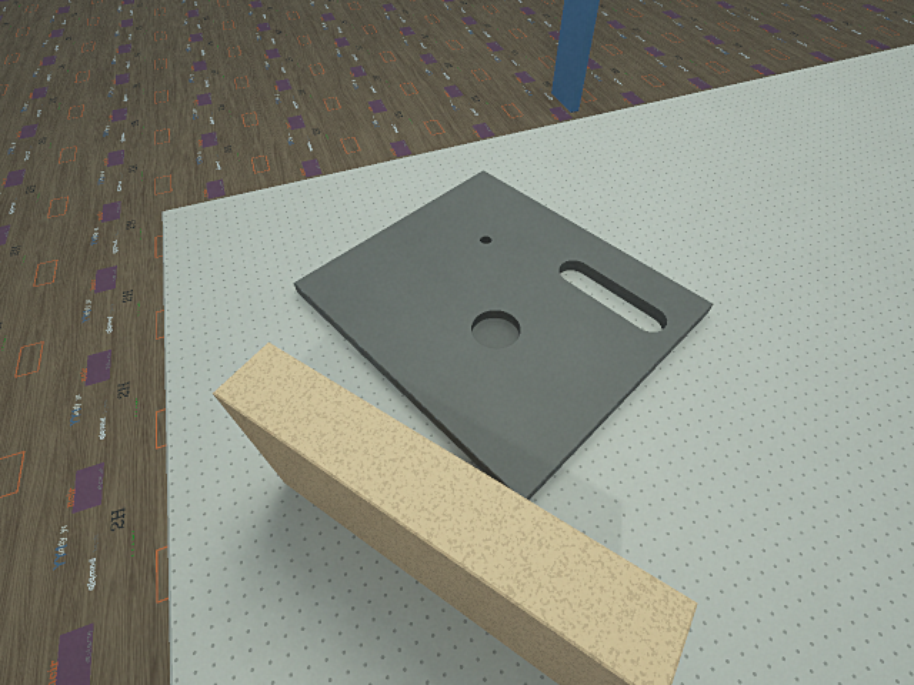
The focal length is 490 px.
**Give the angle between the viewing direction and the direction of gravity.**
roughly 37 degrees

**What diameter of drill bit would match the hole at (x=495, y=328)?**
roughly 3.3 cm

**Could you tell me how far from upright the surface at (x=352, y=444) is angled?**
roughly 90 degrees

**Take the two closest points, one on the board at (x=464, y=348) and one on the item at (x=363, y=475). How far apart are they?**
roughly 2.9 cm

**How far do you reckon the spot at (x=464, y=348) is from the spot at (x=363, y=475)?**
roughly 15.2 cm

